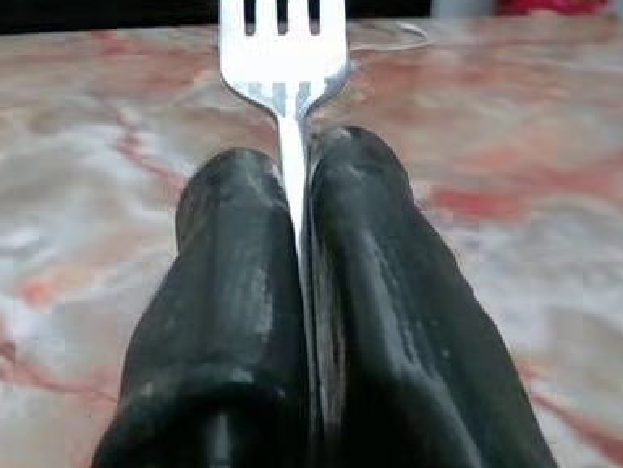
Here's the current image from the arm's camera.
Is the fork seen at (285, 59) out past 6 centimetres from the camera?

yes

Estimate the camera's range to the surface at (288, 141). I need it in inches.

about 4.3 inches

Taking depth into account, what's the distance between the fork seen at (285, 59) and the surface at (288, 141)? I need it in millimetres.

about 19 millimetres

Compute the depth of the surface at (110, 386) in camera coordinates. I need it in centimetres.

about 27.7 centimetres

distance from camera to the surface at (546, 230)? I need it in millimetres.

about 400 millimetres

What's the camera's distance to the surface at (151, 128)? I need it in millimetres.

about 533 millimetres

